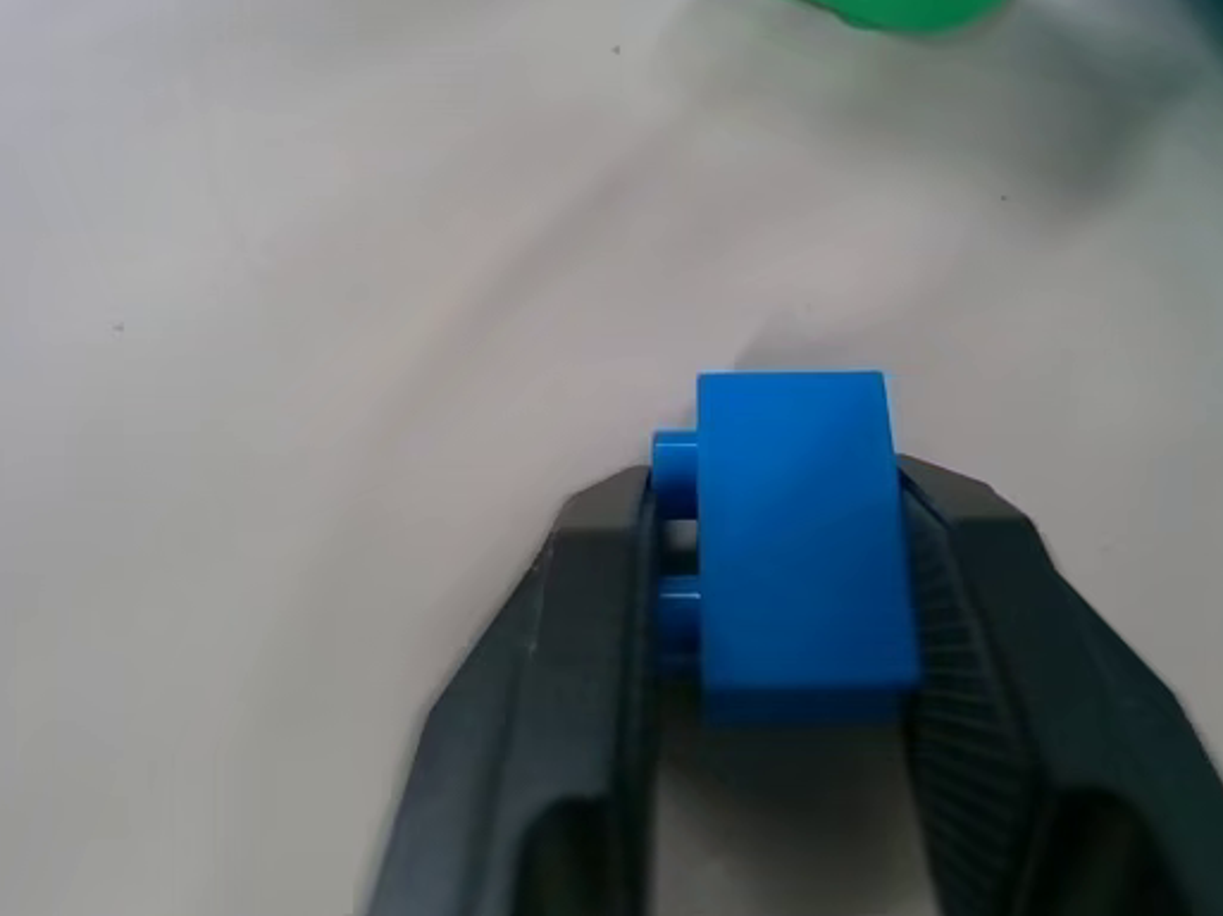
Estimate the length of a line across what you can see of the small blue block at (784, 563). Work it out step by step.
True size ≈ 3.2 cm
Endpoints: (781, 374), (787, 722)
Size in pixels = √((787 - 781)² + (722 - 374)²) = 348 px
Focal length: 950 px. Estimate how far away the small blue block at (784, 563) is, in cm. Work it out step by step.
Distance from the camera = focal length · true size / size in pixels = 950 · 3.2 / 348 = 8.7 cm
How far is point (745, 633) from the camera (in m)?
0.079
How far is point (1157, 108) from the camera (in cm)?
13.5
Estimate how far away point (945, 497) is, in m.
0.081
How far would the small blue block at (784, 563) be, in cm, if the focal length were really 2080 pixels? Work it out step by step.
Distance from the camera = focal length · true size / size in pixels = 2080 · 3.2 / 348 = 19.1 cm
